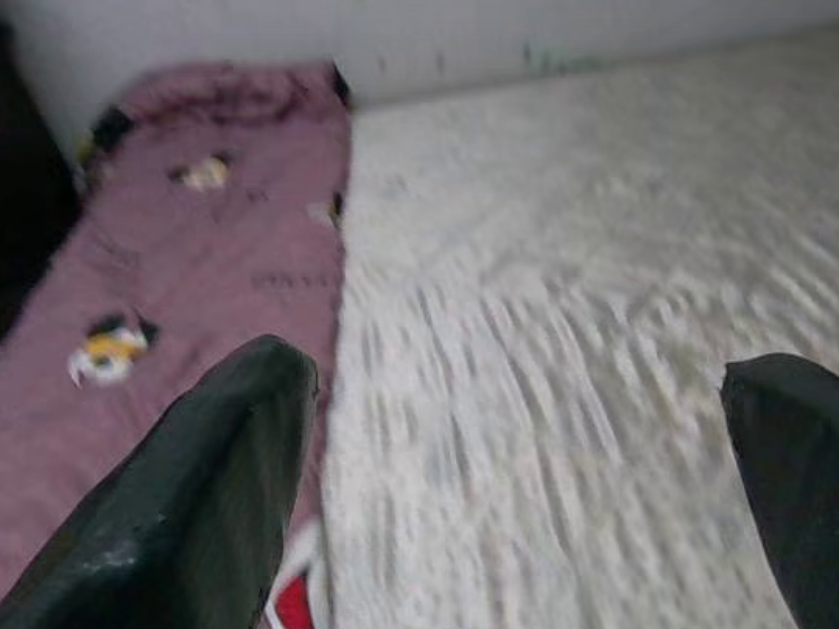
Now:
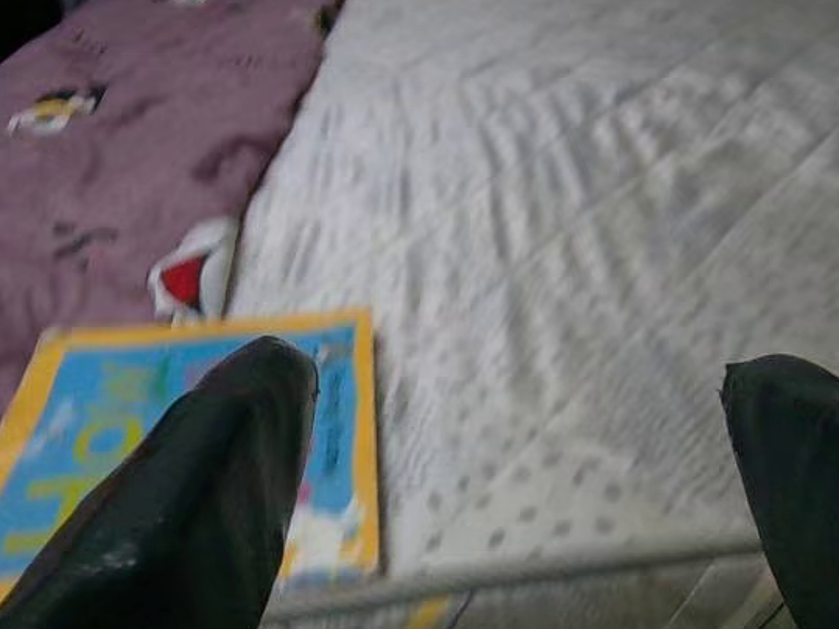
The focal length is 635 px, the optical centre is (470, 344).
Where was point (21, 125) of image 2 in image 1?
[83, 374]
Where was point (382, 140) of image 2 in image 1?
[425, 381]
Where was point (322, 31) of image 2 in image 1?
[338, 218]
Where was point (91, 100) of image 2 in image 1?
[140, 335]
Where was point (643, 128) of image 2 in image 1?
[659, 355]
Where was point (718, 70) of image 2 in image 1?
[712, 274]
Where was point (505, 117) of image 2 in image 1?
[531, 343]
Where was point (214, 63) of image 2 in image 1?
[248, 280]
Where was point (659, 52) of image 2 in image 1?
[655, 244]
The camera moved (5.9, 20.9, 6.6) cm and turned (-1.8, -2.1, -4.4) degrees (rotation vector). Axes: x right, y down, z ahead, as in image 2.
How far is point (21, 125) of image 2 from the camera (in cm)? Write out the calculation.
In image 1: (83, 374)
Lens distortion: small
With the camera's turn undone = (83, 374) rotated by (1.8, 2.1, 4.4) degrees = (114, 325)
Shift in y = 325 − 125 = 200 px
Pixels from centre = 325 − 344 = -19 px
Depth = (focal length × move down − pixels from centre × move ahead) ÷ shift = (635 × 20.9 − (-19) × 6.6) ÷ 200 = (13271.5 − (-125.4)) ÷ 200 = 13396.9 ÷ 200 = 67.0 cm
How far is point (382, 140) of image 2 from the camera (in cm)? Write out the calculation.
In image 1: (425, 381)
Lens distortion: small
With the camera's turn undone = (425, 381) rotated by (1.8, 2.1, 4.4) degrees = (446, 358)
Shift in y = 358 − 140 = 218 px
Pixels from centre = 358 − 344 = 14 px
Depth = (focal length × move down − pixels from centre × move ahead) ÷ shift = (635 × 20.9 − 14 × 6.6) ÷ 218 = (13271.5 − 92.4) ÷ 218 = 13179.1 ÷ 218 = 60.5 cm
